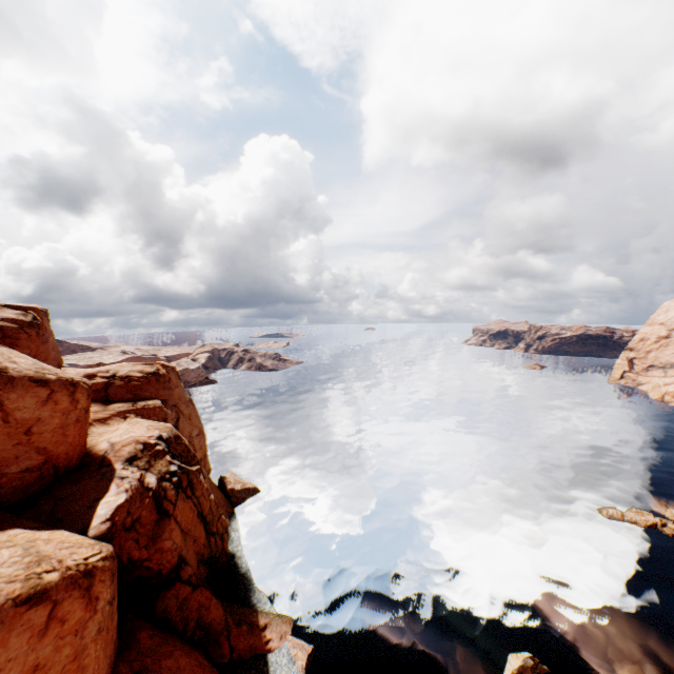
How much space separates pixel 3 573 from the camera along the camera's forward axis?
1608 centimetres

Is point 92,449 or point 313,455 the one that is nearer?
point 92,449

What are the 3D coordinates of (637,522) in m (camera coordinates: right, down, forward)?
(36.58, 22.61, 41.00)

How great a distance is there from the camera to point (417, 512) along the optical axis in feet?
147

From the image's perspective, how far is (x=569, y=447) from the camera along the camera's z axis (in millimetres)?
63500

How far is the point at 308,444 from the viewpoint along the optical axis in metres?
67.6

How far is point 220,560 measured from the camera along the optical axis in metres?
35.0

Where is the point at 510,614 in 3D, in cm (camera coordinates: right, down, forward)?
(1526, 2445, 2969)

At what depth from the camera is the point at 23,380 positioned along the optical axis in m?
25.1

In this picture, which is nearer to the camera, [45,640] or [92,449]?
[45,640]

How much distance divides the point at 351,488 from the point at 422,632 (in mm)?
23453

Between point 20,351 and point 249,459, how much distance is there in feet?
130

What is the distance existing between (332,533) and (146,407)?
28.7 meters

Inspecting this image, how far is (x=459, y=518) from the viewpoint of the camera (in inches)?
1698

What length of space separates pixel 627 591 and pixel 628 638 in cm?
588

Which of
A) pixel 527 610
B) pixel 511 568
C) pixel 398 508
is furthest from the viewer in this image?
pixel 398 508

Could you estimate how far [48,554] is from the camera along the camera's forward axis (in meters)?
18.0

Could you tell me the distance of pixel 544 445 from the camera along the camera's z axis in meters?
64.2

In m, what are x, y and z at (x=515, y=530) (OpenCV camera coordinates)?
(21.54, 23.31, 40.66)

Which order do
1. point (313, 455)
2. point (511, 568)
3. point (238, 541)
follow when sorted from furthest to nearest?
point (313, 455)
point (238, 541)
point (511, 568)

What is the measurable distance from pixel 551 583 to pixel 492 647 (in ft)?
33.8

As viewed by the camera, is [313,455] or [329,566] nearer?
[329,566]

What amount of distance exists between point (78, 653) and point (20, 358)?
70.7 feet
